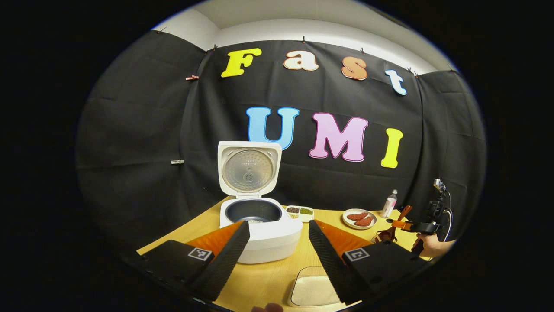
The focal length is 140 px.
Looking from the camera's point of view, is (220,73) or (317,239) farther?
(220,73)

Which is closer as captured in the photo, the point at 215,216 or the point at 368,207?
the point at 215,216

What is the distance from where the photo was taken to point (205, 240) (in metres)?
0.09

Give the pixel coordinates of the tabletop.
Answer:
(264, 281)

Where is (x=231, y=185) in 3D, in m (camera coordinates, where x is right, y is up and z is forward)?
(-0.185, -0.121, 0.523)

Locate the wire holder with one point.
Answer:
[381, 237]

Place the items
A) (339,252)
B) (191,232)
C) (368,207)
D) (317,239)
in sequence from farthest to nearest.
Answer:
(368,207) → (191,232) → (317,239) → (339,252)

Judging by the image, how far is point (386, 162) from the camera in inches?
26.71

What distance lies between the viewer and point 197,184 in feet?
2.96

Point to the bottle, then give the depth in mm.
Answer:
(390, 203), 555 mm

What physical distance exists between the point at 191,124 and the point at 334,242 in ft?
3.51

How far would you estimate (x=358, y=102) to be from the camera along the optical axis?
2.145 feet

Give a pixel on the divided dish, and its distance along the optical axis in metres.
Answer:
[300, 211], 0.732 metres

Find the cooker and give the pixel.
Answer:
[262,236]

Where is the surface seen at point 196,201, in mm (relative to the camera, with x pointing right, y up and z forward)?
(-644, -385, 914)

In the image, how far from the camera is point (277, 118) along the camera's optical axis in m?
0.78

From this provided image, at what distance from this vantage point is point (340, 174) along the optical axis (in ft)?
2.49

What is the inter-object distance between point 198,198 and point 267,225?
849mm

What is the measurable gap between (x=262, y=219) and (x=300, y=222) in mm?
268

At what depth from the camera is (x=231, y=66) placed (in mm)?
754

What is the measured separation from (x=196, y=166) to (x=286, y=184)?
0.66 meters

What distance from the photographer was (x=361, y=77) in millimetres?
614

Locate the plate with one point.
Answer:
(359, 218)
